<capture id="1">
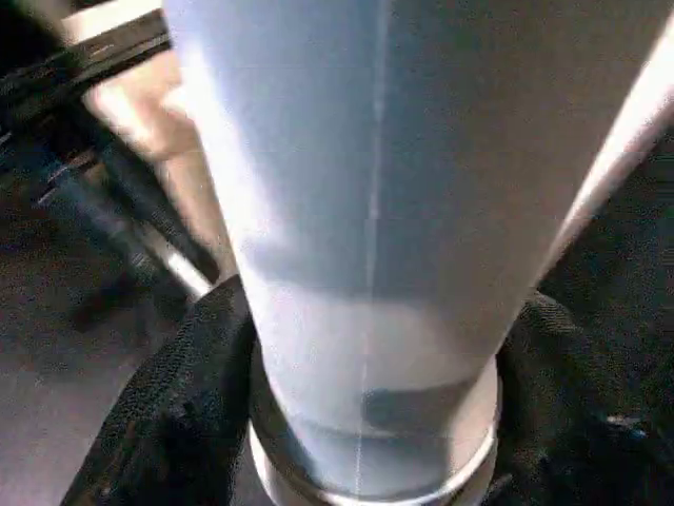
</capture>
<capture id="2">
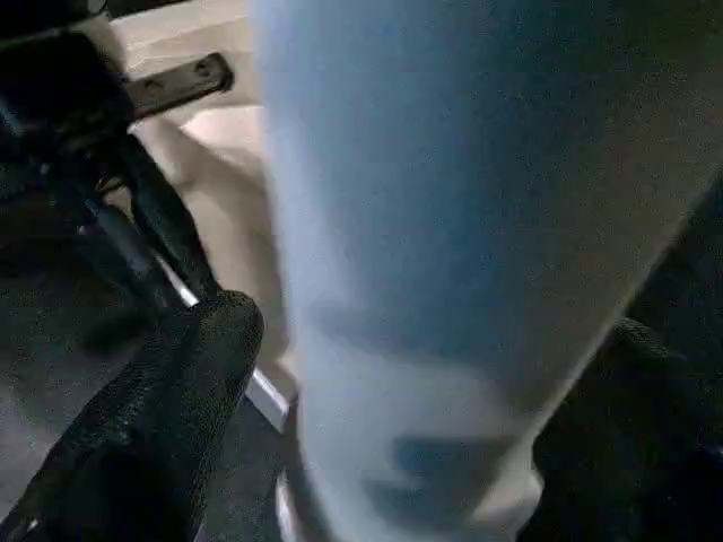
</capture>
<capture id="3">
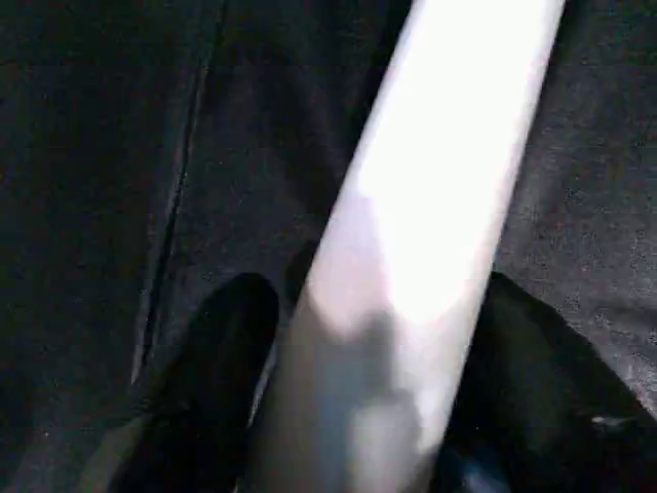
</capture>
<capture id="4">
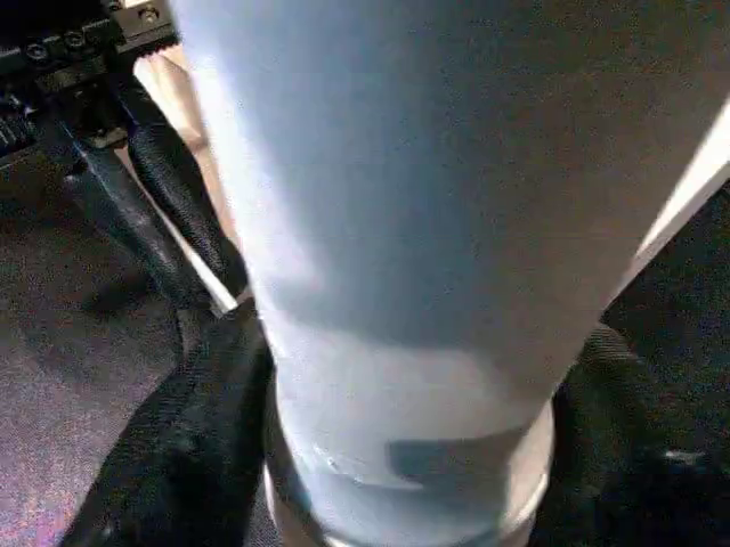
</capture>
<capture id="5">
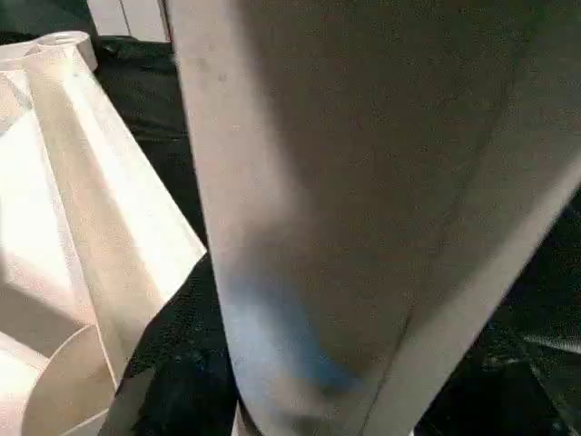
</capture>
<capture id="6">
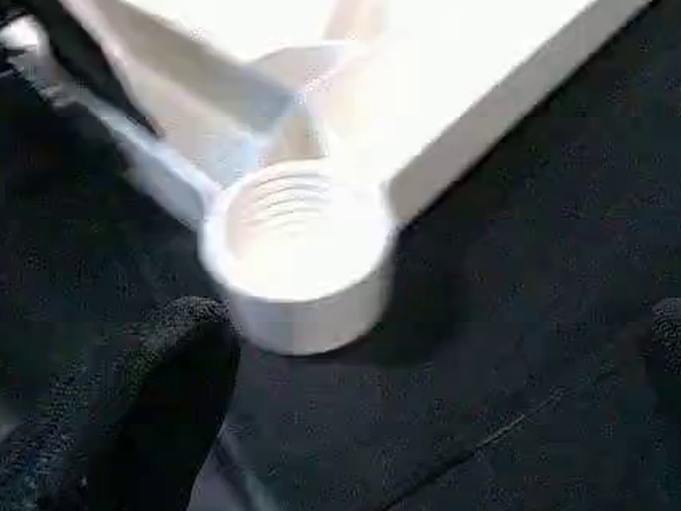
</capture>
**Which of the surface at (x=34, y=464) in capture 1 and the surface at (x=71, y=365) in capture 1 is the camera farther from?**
That would be the surface at (x=71, y=365) in capture 1.

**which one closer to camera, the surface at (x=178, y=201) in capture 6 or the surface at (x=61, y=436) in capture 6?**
Should be the surface at (x=61, y=436) in capture 6.

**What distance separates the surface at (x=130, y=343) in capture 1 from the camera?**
About 19.1 cm.

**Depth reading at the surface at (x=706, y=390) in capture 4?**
Approximately 18.5 cm.

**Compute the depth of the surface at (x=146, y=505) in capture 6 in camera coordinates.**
Approximately 7.7 cm.

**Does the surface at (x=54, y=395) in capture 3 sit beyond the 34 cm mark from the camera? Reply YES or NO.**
NO

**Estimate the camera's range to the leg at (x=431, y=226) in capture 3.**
Depth: 7.9 cm.

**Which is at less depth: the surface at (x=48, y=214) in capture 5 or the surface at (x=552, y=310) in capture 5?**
The surface at (x=552, y=310) in capture 5 is closest.

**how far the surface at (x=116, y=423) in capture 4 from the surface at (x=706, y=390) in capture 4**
Best guess: 23.3 cm.

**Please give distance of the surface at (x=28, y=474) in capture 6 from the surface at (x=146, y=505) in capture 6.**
About 1.7 cm, straight-line.

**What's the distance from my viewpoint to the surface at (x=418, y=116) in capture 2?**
I'd say 4.1 cm.

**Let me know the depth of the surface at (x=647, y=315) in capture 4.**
20.8 cm or so.

